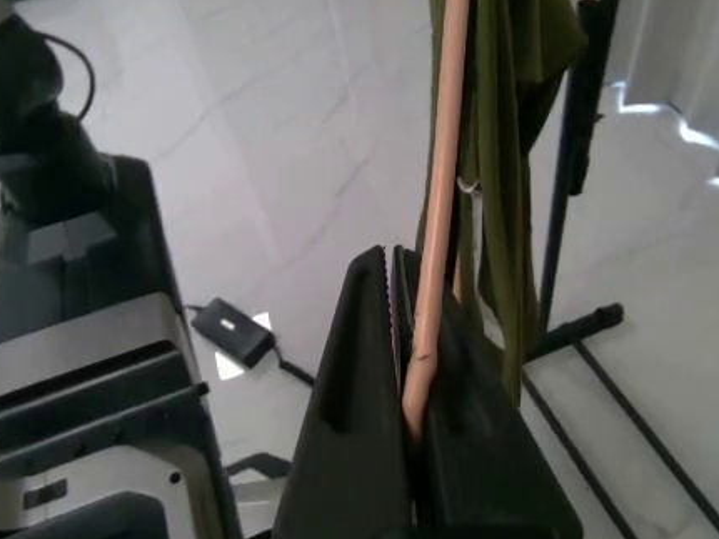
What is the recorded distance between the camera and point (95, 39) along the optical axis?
2.68 m

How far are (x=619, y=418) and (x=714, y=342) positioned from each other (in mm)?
276

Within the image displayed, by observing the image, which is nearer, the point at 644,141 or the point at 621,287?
the point at 621,287

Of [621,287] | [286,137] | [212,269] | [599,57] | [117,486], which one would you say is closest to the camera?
[117,486]

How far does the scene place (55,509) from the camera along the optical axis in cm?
32.2

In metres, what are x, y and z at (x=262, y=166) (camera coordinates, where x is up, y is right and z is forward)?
(0.338, -0.316, 1.769)

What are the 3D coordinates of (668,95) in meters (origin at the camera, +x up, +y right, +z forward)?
(0.503, 0.894, 1.584)

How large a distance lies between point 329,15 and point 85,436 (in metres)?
2.42

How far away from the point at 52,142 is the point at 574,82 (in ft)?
1.99

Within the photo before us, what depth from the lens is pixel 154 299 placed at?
0.42 m

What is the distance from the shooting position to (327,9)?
97.55 inches

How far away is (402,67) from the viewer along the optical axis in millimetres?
2039

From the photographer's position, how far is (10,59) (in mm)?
394

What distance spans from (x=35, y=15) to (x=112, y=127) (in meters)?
1.60

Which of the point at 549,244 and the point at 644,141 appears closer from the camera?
the point at 549,244

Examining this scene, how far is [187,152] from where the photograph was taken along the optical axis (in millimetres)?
1886

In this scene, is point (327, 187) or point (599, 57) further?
point (327, 187)

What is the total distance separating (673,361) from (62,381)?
1.13m

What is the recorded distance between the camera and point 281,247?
1.51 metres

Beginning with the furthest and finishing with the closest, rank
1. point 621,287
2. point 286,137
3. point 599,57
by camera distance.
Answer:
point 286,137 → point 621,287 → point 599,57

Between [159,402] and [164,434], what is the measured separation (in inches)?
1.03

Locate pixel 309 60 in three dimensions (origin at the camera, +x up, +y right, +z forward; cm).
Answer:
(83.8, -20.1, 218.2)

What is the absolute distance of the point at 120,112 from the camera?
2149mm
